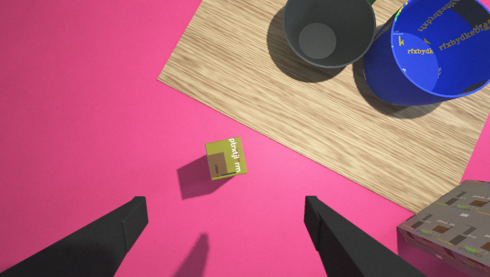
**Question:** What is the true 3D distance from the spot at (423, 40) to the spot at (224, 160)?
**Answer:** 35.2 cm

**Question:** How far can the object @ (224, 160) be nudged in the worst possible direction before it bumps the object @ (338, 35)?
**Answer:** 12.9 cm

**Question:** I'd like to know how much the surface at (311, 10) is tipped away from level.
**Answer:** 55°

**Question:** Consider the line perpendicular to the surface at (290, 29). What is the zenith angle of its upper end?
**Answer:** 56°

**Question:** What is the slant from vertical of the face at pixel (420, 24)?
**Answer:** 11°

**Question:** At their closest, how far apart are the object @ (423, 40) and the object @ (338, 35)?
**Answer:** 0.5 cm

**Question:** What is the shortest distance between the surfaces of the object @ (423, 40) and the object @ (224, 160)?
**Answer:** 19.6 cm

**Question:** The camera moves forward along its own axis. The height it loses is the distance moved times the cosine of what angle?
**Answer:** 5°

